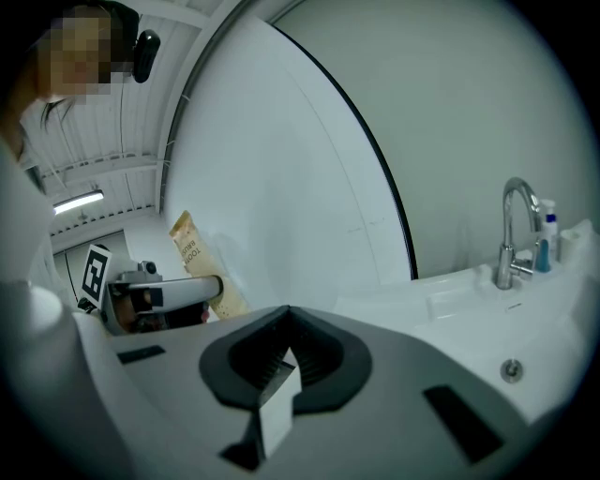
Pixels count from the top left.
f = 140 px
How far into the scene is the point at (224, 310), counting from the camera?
Around 141 mm.
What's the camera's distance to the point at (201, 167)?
It's 882 mm away.
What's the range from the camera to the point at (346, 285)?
Approximately 464 mm.
